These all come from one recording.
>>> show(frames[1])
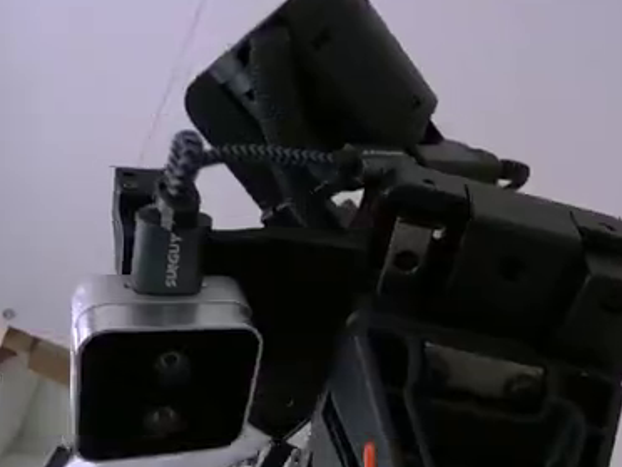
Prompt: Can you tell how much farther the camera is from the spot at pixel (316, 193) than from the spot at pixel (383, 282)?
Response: 6.3 centimeters

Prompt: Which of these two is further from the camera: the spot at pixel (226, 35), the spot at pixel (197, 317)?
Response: the spot at pixel (226, 35)

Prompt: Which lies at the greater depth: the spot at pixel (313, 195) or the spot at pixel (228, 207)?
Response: the spot at pixel (228, 207)

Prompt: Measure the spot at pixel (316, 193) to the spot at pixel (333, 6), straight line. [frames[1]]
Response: 5.9 centimeters

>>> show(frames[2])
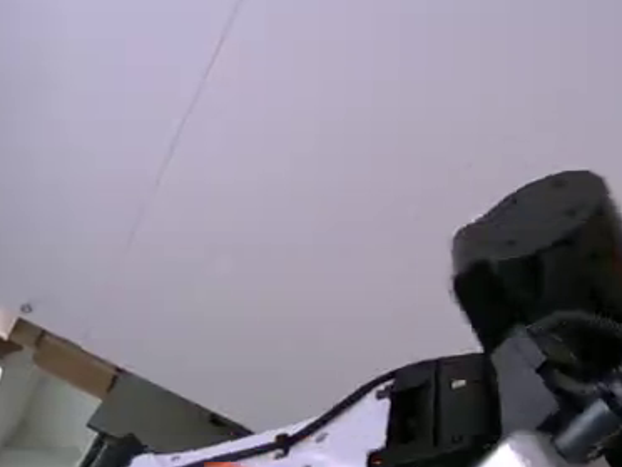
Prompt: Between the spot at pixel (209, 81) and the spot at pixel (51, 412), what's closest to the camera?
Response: the spot at pixel (209, 81)

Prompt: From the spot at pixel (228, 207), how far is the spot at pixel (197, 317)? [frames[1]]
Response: 70.6 centimeters

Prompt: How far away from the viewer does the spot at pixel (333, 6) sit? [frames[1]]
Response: 20.7 centimeters

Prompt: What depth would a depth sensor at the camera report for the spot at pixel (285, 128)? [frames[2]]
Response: 83.8 centimeters

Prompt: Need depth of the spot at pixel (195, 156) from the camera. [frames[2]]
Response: 85.2 centimeters

